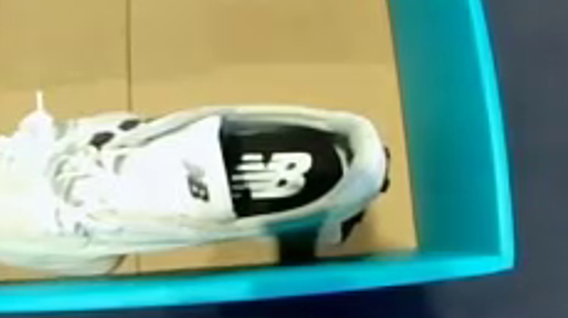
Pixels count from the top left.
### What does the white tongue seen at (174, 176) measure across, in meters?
0.044 m

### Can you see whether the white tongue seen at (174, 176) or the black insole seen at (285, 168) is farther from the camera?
The black insole

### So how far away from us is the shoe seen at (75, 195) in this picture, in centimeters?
28.7 cm

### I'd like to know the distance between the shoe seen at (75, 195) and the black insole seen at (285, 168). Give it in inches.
5.2 in

